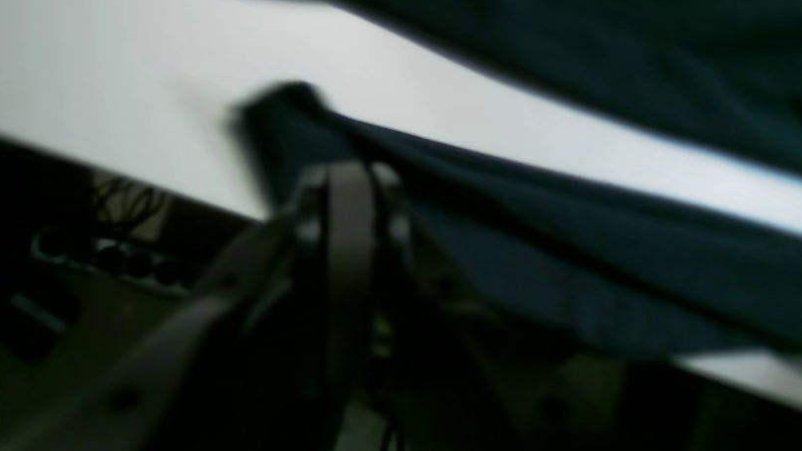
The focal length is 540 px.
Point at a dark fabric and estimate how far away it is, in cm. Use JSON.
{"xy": [626, 268], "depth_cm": 21.3}
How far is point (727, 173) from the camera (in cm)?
22.3
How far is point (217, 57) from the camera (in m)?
0.17
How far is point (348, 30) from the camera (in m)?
0.17
